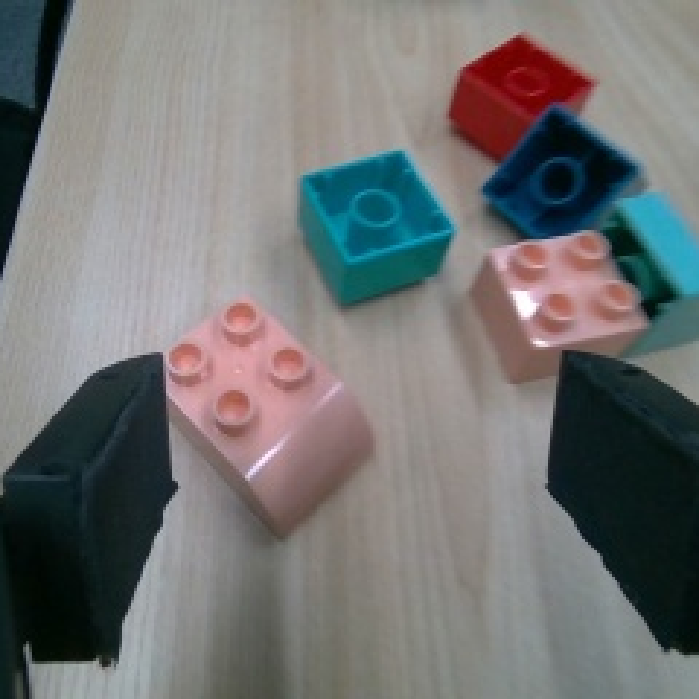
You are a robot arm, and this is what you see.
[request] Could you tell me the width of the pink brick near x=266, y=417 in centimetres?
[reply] 3.2 centimeters, roughly.
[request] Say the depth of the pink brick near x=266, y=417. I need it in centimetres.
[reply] 14.0 centimeters or so.
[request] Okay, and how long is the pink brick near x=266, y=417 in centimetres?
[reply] It's about 5.0 centimeters long.
